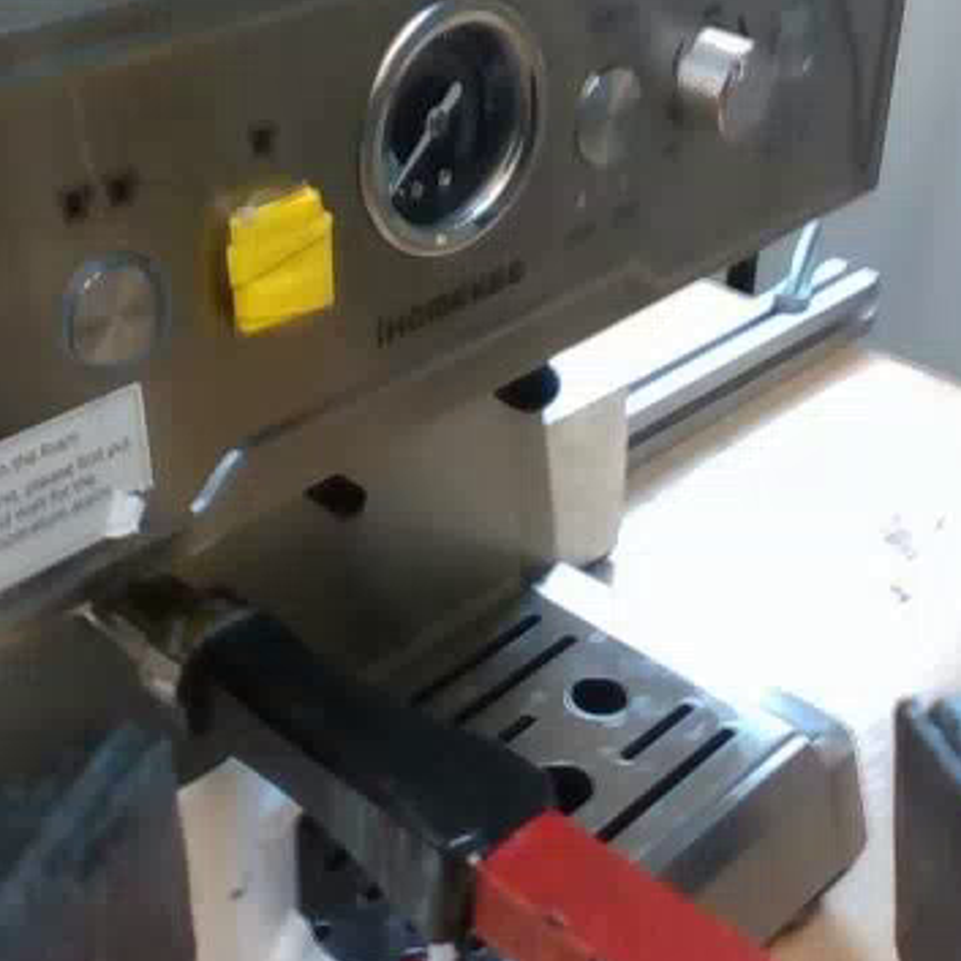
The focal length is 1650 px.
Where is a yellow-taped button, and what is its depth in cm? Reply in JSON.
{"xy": [279, 259], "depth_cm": 26.0}
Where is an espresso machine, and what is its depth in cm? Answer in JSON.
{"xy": [423, 123], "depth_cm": 28.6}
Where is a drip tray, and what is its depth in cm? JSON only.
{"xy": [654, 725], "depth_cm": 49.6}
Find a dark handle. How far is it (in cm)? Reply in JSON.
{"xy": [355, 739], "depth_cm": 27.8}
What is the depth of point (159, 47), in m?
0.234
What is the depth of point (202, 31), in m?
0.238
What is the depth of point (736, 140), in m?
0.352
